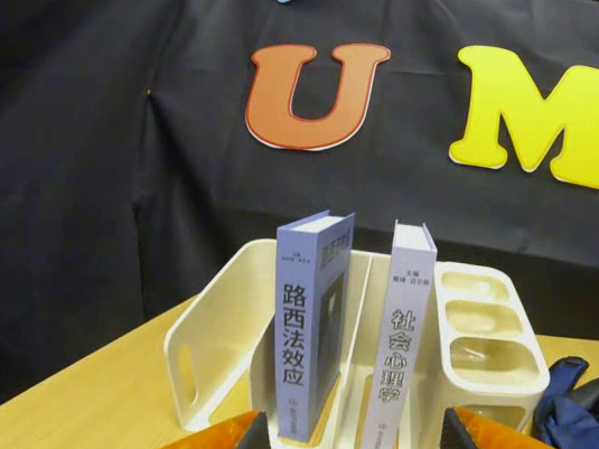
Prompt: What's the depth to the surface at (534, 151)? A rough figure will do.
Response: around 54 cm

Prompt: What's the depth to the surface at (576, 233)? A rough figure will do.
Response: around 52 cm

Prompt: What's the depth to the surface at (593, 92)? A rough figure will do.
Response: around 48 cm

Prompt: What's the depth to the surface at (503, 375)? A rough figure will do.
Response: around 23 cm

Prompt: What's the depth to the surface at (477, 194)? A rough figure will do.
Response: around 59 cm

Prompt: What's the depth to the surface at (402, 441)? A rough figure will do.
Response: around 27 cm

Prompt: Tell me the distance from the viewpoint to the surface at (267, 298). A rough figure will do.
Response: around 47 cm

